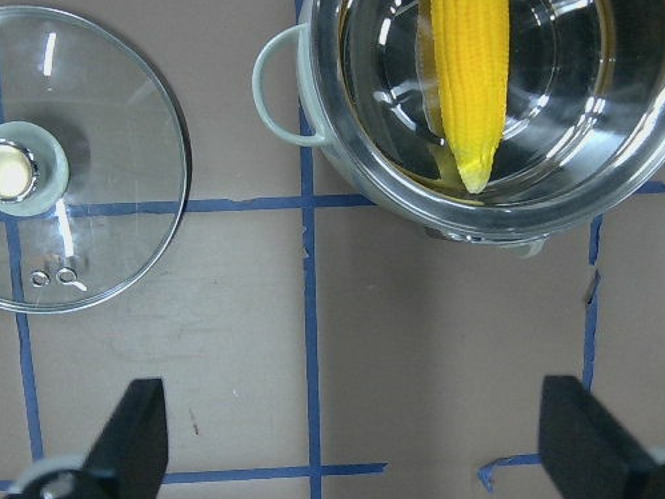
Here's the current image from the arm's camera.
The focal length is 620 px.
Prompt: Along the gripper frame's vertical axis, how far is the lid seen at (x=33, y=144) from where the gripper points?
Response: Estimate: 47 mm up.

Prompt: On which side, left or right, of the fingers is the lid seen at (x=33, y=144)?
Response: Left, no doubt.

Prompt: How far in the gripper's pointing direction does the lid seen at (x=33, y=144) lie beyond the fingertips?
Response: About 300 mm, forward only.

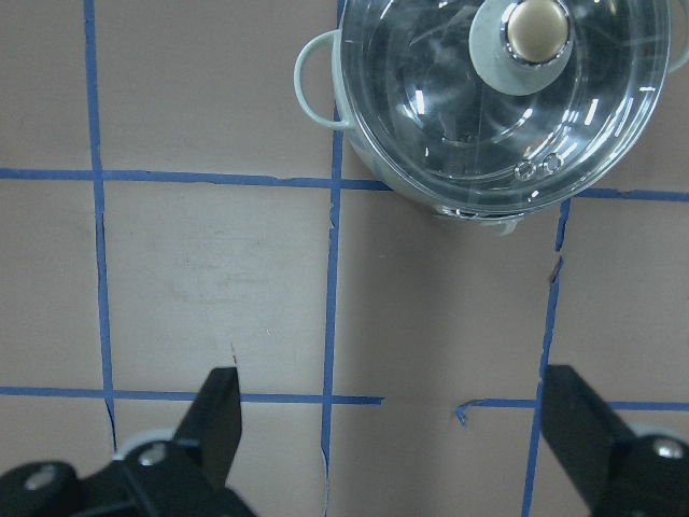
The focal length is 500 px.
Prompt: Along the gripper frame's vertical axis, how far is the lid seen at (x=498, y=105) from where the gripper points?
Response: Estimate: 111 mm up.

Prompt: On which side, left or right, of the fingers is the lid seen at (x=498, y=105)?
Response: Right, no doubt.

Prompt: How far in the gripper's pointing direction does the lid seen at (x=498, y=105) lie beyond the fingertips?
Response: About 325 mm, forward only.

